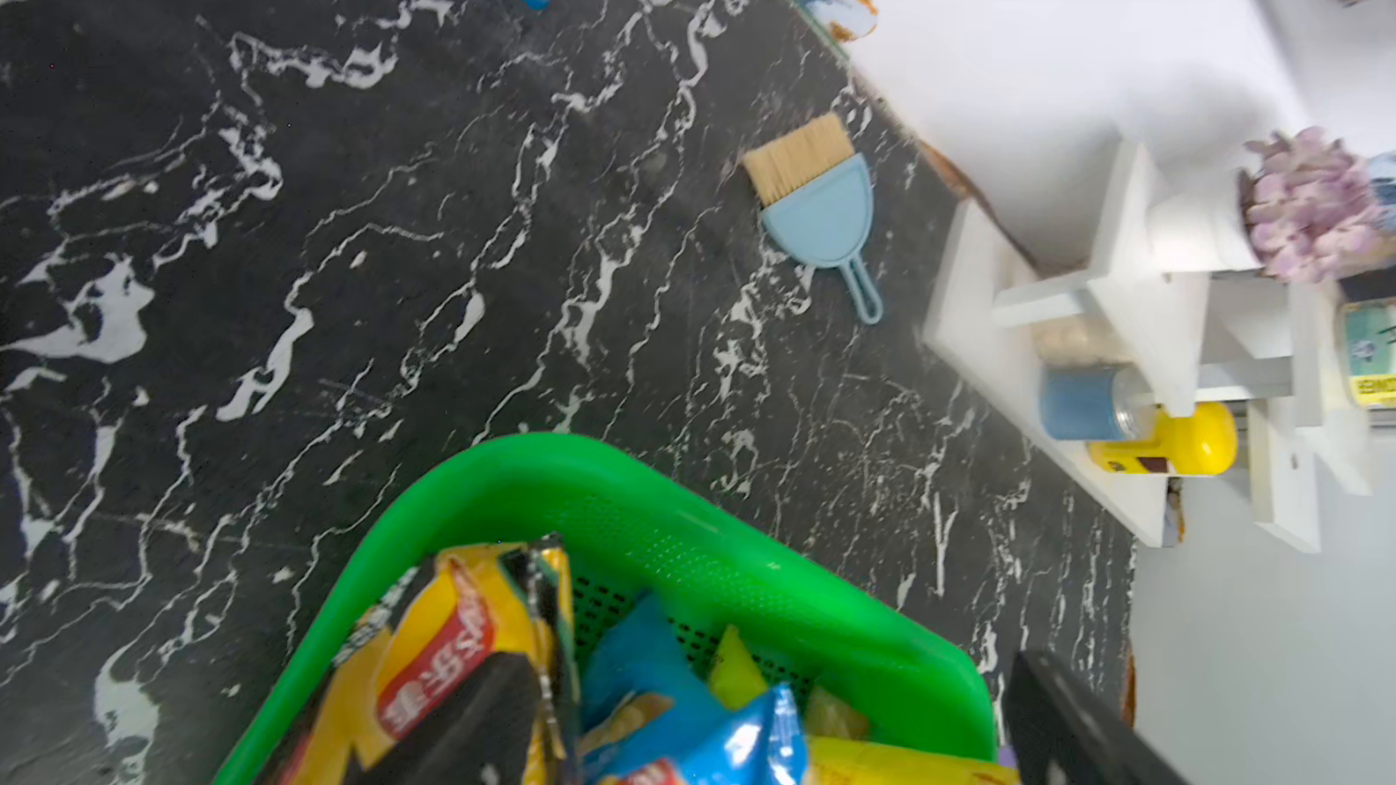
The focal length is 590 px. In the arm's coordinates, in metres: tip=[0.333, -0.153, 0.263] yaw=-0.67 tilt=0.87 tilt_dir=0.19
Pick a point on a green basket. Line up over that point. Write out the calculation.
Green basket: pixel (521, 487)
Going straight down, the gripper lands at: (576, 580)
Gap right in the picture ≈ 0.004 m
Gap up in the picture ≈ 0.020 m
Picture right, in the arm's axes = (cos(yaw), sin(yaw)) = (cos(-0.67), sin(-0.67)) = (0.784, -0.621)
Picture up, in the arm's axes = (-sin(yaw), cos(yaw)) = (0.621, 0.784)
Move = gap right × picture right + gap up × picture up = 0.004 × (0.784, -0.621) + 0.020 × (0.621, 0.784) = (0.016, 0.013) m
Goal = tip + move = (0.333, -0.153) + (0.016, 0.013) = (0.349, -0.140) m
Length of the move = √(0.016² + 0.013²) = 0.021 m
Lined up before moving (within 0.02 m)? 0.021 ≥ 0.02, so no
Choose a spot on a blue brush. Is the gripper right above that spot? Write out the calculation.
Blue brush: pixel (808, 172)
Going straight down, the gripper lands at: (576, 580)
Gap right in the picture ≈ 0.221 m
Gap up in the picture ≈ 0.230 m
Picture right, in the arm's axes = (cos(yaw), sin(yaw)) = (cos(-0.67), sin(-0.67)) = (0.784, -0.621)
Picture up, in the arm's axes = (-sin(yaw), cos(yaw)) = (0.621, 0.784)
Move = gap right × picture right + gap up × picture up = 0.221 × (0.784, -0.621) + 0.230 × (0.621, 0.784) = (0.316, 0.043) m
Goal = tip + move = (0.333, -0.153) + (0.316, 0.043) = (0.649, -0.110) m
Length of the move = √(0.316² + 0.043²) = 0.319 m
Lined up (within 0.02 m)? 0.319 ≥ 0.02, so no
